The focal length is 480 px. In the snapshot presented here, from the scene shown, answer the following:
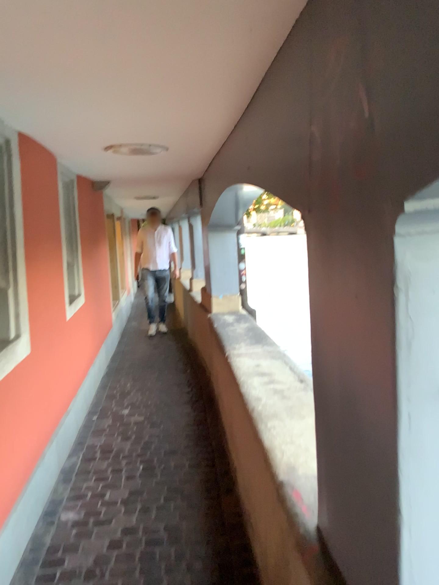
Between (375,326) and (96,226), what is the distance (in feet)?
13.7

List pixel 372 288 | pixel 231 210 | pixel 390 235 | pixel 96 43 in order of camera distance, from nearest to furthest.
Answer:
pixel 390 235
pixel 372 288
pixel 96 43
pixel 231 210

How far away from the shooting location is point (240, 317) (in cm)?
419

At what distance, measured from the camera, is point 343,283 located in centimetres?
100

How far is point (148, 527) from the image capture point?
238 cm

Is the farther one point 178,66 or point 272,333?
point 272,333

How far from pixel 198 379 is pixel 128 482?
6.23 ft

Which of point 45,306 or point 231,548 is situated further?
point 45,306

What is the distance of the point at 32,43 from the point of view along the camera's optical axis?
1.39 metres

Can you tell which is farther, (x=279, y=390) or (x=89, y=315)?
(x=89, y=315)

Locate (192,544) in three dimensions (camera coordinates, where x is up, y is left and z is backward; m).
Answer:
(-1.20, 0.12, -2.25)

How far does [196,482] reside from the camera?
110 inches

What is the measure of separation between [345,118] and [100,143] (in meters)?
2.36

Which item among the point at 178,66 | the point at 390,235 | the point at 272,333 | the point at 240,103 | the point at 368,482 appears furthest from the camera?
the point at 272,333

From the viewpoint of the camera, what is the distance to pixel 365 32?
2.68ft

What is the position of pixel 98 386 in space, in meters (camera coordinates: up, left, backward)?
(-0.93, 1.11, -4.48)

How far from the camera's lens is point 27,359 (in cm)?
243

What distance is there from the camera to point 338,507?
3.75ft

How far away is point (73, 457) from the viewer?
10.3 ft

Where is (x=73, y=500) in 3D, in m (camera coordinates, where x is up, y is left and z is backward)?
(-1.17, 0.79, -2.63)

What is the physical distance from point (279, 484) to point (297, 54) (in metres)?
1.30

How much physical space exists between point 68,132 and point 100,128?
23cm

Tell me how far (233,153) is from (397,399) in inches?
85.1
